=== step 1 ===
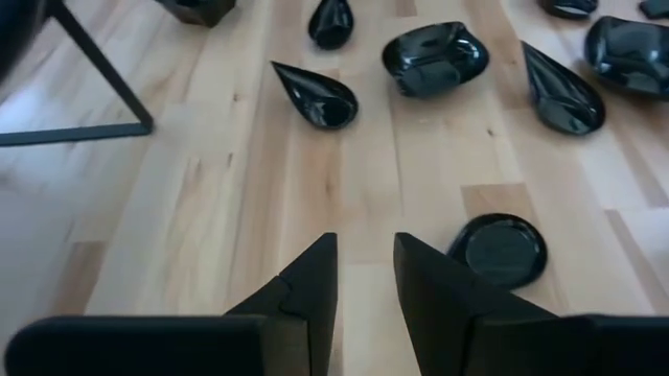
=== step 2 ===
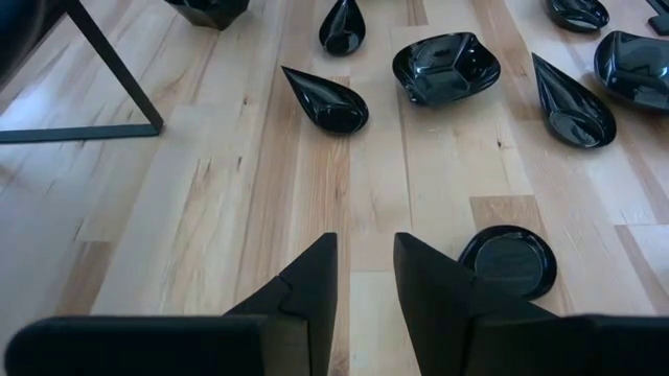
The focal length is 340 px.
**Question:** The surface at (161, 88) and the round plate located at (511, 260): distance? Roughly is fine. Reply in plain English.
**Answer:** Somewhere around 36 cm.

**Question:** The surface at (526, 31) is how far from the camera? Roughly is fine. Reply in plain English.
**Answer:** Maybe 35 cm.

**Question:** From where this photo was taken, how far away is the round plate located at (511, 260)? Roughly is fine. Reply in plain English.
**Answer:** Maybe 21 cm.

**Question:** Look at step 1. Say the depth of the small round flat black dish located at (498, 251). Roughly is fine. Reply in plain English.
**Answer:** I'd say 21 cm.

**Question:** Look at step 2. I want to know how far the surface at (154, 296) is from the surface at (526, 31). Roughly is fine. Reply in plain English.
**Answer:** approx 42 cm

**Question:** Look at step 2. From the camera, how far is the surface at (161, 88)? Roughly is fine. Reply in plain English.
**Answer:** Around 35 cm.

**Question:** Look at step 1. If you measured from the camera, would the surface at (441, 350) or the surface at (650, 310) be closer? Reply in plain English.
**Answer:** Should be the surface at (441, 350).

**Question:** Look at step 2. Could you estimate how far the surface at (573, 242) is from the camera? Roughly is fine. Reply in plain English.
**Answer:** Looks like 22 cm.

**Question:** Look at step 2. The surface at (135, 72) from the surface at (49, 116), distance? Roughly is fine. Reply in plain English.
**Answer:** Just about 9 cm.

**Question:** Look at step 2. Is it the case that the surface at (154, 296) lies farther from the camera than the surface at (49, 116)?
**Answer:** No

